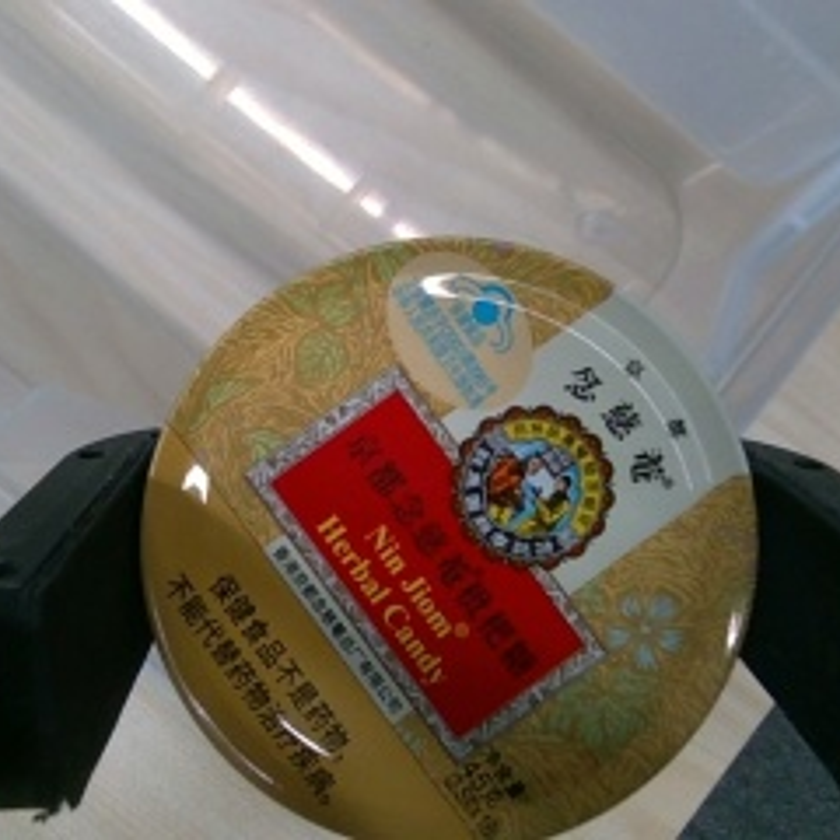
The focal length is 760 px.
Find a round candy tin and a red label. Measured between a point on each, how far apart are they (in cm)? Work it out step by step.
Round candy tin: at (449, 533), depth ≈ 7.3 cm
Red label: at (477, 631), depth ≈ 7.3 cm
Difference across the image ≈ 1.0 cm
Depth difference = 7.3 - 7.3 = 0.0 cm
Total distance = √(difference across the image² + depth difference²) = √(1.0² + 0.0²) = 1.0 cm
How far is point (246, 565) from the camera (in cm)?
7.2
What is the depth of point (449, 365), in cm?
7.3
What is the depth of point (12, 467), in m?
0.222
